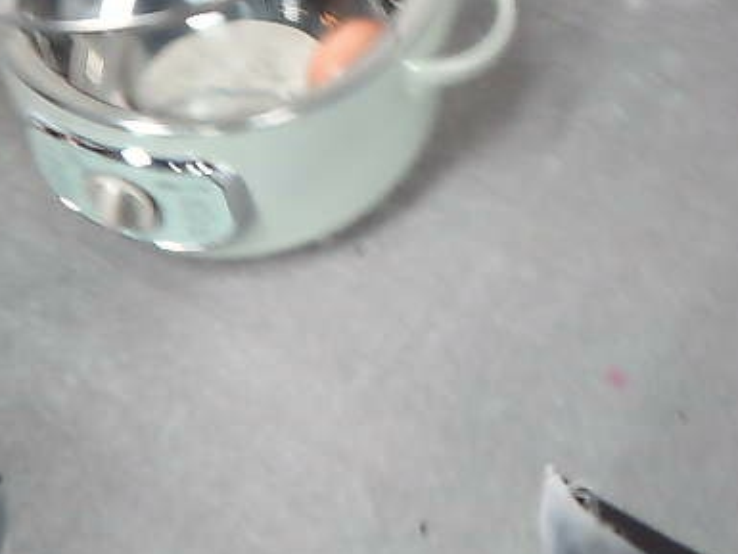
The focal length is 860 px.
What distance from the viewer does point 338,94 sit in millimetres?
393

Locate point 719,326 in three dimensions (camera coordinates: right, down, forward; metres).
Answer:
(0.186, 0.027, 0.481)

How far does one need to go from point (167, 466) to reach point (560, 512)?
347 mm

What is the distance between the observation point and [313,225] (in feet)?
1.514

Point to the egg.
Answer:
(349, 48)

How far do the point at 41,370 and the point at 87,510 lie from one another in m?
0.086

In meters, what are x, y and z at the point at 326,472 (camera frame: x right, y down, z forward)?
(-0.022, 0.102, 0.444)

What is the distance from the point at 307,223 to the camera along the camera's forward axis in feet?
1.501

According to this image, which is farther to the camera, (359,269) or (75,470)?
(359,269)

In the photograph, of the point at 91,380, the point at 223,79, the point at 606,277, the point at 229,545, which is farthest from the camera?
the point at 223,79

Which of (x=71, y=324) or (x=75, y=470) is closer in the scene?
(x=75, y=470)

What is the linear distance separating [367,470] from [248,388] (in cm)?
7.9

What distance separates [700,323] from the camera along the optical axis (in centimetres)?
48.2

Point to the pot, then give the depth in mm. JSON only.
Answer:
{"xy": [296, 161], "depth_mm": 411}

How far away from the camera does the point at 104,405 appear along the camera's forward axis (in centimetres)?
45.9

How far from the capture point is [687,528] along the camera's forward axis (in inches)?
16.99

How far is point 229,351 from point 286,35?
0.677ft

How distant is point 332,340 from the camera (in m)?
0.478

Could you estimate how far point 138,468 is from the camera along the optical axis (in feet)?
1.454
